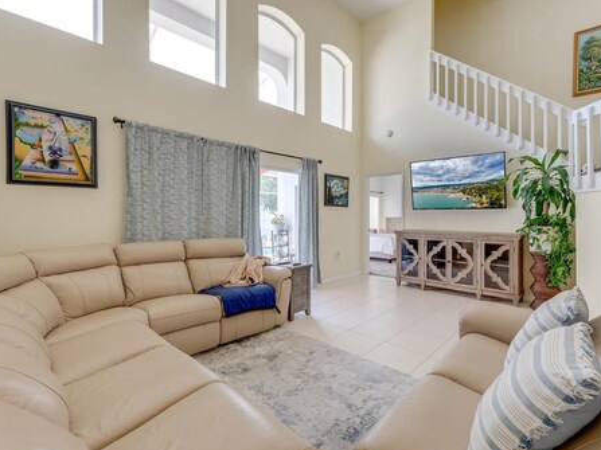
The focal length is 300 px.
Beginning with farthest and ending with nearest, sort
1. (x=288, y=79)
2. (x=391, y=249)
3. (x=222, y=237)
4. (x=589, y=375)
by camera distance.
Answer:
1. (x=391, y=249)
2. (x=288, y=79)
3. (x=222, y=237)
4. (x=589, y=375)

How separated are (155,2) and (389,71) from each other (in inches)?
147

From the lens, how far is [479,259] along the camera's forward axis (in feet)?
12.6

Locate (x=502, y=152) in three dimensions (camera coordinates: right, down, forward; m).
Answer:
(2.85, -1.02, 3.85)

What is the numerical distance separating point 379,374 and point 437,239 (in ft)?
8.89

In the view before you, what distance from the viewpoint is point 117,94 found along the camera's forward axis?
315 cm

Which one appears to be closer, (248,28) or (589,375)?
(589,375)

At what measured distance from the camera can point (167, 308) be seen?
252 centimetres

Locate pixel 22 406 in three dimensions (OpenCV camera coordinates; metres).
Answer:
(-0.89, 0.59, 1.12)

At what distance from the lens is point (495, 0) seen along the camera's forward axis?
14.9 feet

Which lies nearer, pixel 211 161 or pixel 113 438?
pixel 113 438

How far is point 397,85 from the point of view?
16.7 ft

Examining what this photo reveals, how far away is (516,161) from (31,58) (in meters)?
5.32

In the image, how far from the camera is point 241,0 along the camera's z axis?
396 cm

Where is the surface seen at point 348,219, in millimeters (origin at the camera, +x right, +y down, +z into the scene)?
(947, -106, 5496)

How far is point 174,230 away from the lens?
11.4 feet

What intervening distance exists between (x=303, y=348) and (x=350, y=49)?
526cm

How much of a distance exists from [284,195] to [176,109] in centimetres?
213

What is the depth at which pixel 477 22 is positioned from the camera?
476cm

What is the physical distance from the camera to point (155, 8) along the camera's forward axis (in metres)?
4.46

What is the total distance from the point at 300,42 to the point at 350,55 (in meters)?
1.19

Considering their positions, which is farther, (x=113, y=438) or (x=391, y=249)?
(x=391, y=249)

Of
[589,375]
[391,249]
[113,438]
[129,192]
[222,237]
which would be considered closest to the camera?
[589,375]
